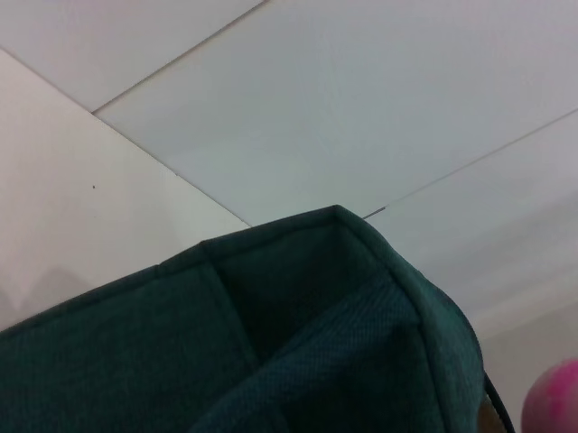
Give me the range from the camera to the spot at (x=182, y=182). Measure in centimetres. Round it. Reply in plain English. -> From the lens, the spot at (x=182, y=182) is about 54 centimetres away.
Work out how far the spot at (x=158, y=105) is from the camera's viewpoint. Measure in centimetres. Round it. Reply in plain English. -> The spot at (x=158, y=105) sits 45 centimetres from the camera.
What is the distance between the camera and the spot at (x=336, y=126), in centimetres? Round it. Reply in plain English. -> The depth of the spot at (x=336, y=126) is 54 centimetres.
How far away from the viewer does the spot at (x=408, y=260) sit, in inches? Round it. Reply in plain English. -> The spot at (x=408, y=260) lies at roughly 35 inches from the camera.
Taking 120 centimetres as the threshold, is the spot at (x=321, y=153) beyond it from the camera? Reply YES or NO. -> NO
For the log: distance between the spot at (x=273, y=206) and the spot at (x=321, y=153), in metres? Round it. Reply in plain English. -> A straight line from the spot at (x=273, y=206) to the spot at (x=321, y=153) would be 0.10 metres long.
